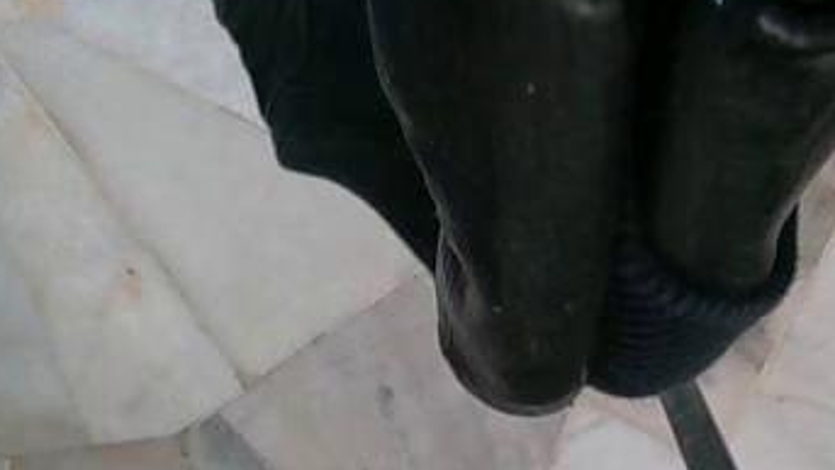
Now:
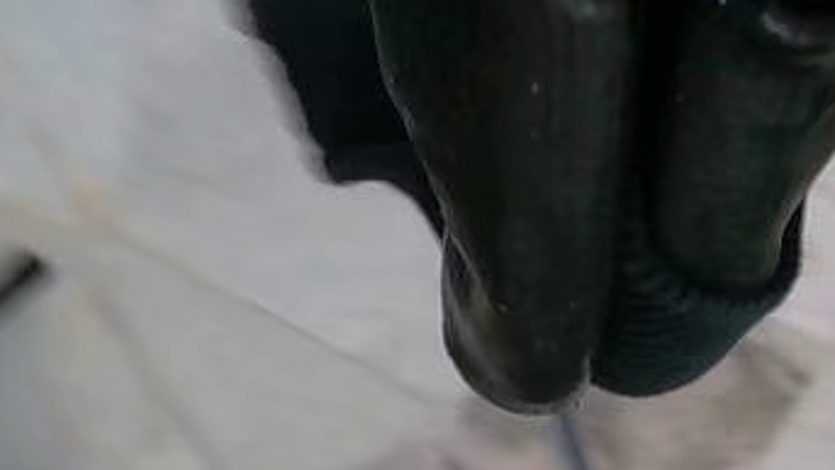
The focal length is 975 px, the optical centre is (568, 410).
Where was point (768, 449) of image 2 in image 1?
[820, 261]
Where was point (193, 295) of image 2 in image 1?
[156, 104]
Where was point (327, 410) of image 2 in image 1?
[320, 238]
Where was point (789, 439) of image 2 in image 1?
out of view
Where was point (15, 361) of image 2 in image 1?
out of view
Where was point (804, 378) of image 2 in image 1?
out of view
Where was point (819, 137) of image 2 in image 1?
on the gripper
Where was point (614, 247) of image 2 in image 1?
on the gripper
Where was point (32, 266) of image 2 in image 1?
out of view
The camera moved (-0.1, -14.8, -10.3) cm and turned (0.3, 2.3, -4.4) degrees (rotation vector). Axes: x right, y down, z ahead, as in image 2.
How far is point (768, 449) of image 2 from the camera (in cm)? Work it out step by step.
Same point in image 1: (820, 261)
Lens distortion: small
With the camera's turn undone = (820, 261) rotated by (-0.3, -2.3, 4.4) degrees = (789, 286)
Shift in y = 286 - 449 = -163 px
Pixels from centre = 286 - 410 = -124 px
Depth = (focal length × move down - pixels from centre × move ahead) / shift = (975 × (-14.8) - (-124) × (-10.3)) / (-163) = (-14430 - 1277.2) / (-163) = -15707.2 / (-163) = 96.4 cm
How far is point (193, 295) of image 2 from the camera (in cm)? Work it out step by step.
Same point in image 1: (156, 104)
Lens distortion: small
With the camera's turn undone = (156, 104) rotated by (-0.3, -2.3, 4.4) degrees = (135, 72)
Shift in y = 72 - 295 = -223 px
Pixels from centre = 72 - 410 = -338 px
Depth = (focal length × move down - pixels from centre × move ahead) / shift = (975 × (-14.8) - (-338) × (-10.3)) / (-223) = (-14430 - 3481.4) / (-223) = -17911.4 / (-223) = 80.3 cm
